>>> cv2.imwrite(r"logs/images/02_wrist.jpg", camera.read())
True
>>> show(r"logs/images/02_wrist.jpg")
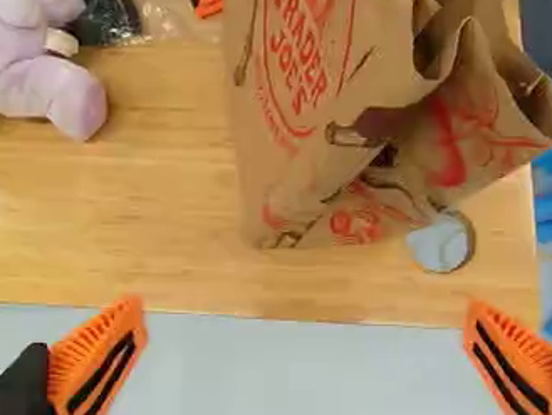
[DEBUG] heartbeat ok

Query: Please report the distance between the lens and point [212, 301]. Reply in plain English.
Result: About 45.0 cm from the camera.
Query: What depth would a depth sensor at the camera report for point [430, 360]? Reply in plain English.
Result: It's about 107.8 cm away.
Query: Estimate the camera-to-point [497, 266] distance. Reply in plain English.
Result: It's roughly 43.7 cm from the lens.
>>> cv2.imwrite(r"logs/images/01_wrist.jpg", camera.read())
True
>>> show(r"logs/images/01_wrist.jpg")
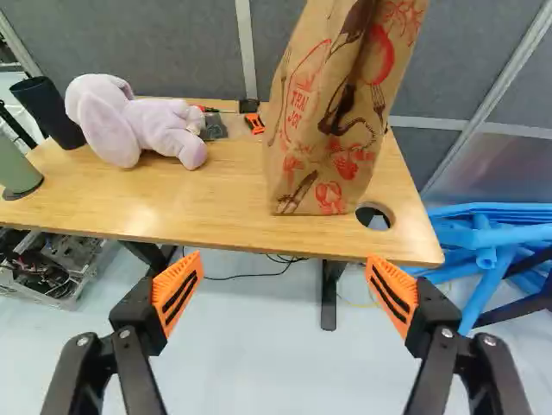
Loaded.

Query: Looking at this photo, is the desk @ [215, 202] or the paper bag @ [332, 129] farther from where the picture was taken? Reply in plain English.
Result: The desk is further.
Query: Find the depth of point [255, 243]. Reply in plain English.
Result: 38.7 cm from the camera.
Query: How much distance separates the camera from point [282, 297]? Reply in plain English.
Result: Roughly 106.0 cm from the viewpoint.
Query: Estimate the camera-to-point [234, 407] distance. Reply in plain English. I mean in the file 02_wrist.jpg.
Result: Around 110.4 cm.
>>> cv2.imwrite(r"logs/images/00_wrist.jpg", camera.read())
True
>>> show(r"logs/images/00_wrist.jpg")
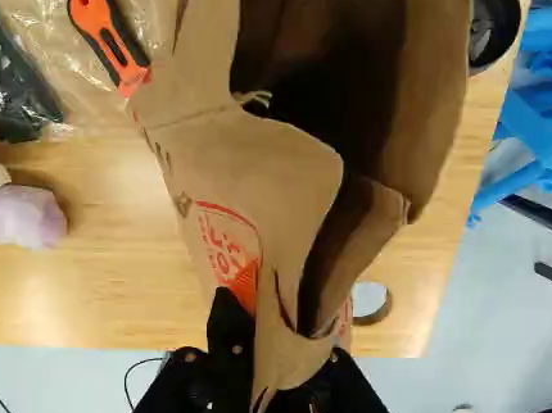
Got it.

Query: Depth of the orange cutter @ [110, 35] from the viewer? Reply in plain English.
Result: Close to 31.1 cm.
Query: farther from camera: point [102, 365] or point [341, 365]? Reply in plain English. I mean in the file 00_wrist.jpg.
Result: That's point [102, 365].
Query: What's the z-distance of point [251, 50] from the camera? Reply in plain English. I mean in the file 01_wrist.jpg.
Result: That's 67.3 cm.
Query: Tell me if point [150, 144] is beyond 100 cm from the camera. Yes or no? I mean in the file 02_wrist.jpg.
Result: No
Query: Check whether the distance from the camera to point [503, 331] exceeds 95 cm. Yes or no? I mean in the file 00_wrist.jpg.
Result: Yes
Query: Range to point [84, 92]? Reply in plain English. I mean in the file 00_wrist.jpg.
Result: 33.7 cm.
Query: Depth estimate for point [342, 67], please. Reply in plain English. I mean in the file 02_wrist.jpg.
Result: 27.3 cm.
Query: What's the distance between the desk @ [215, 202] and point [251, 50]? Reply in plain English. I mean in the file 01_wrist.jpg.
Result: Roughly 56.5 cm.
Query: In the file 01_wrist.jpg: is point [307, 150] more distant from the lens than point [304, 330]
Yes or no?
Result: No
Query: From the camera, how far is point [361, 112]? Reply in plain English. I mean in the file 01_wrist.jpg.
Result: 28.2 cm, roughly.
